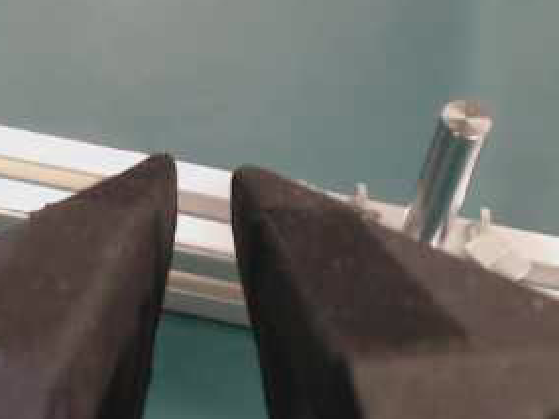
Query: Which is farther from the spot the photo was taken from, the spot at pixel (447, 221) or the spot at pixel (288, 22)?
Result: spot at pixel (288, 22)
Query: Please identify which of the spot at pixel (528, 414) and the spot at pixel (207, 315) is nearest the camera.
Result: spot at pixel (528, 414)
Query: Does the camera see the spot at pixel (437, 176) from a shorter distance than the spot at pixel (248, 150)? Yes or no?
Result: Yes.
